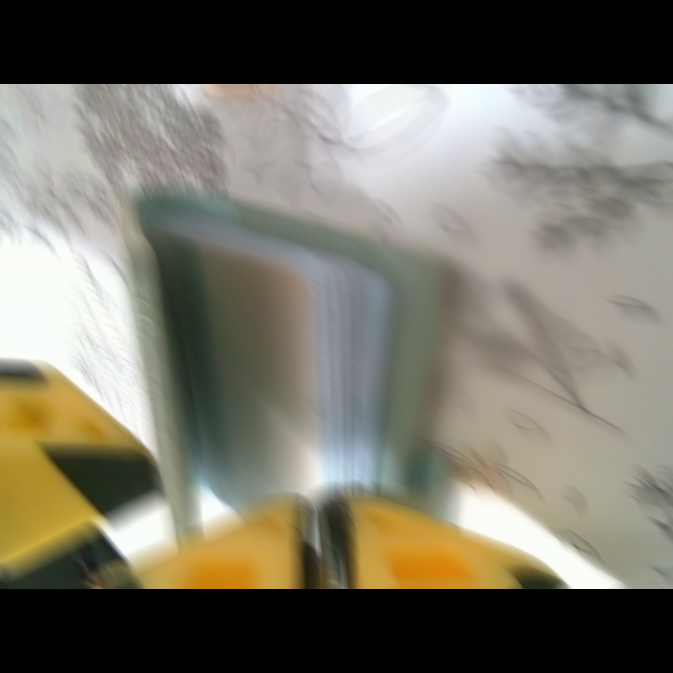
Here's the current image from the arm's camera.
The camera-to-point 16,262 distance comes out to 27 centimetres.
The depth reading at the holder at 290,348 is 10 centimetres.
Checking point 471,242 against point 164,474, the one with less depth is point 471,242.
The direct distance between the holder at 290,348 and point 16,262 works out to 25 centimetres.
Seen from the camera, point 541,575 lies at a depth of 6 centimetres.
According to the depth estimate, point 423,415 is 10 centimetres from the camera.
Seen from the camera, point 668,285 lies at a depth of 6 centimetres.
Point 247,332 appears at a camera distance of 11 centimetres.
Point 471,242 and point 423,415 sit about 3 centimetres from each other.
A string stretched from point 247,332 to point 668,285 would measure 8 centimetres.
